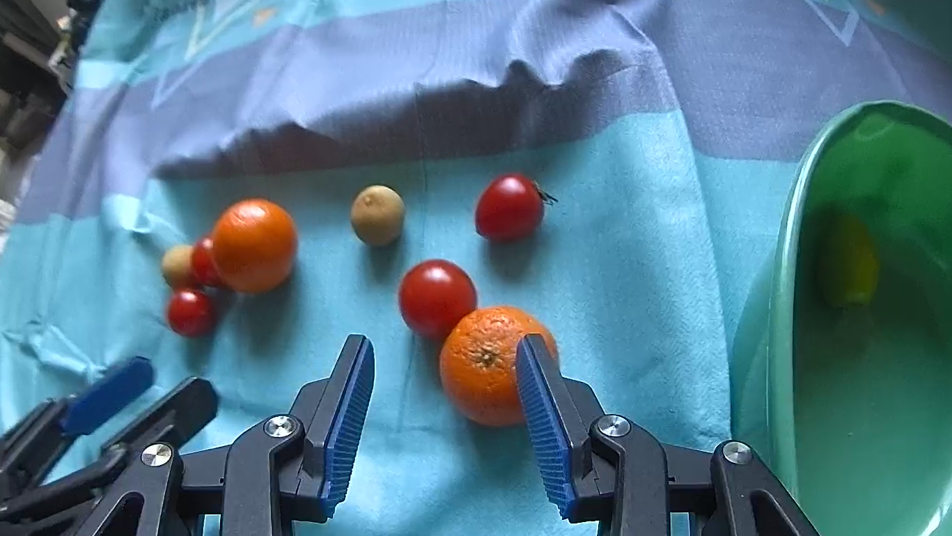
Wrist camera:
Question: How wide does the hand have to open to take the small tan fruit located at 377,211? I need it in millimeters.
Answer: Around 24 mm across.

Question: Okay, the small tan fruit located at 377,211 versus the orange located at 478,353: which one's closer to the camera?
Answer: The orange is closer to the camera.

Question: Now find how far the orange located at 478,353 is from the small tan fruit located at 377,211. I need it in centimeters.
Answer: About 8 cm apart.

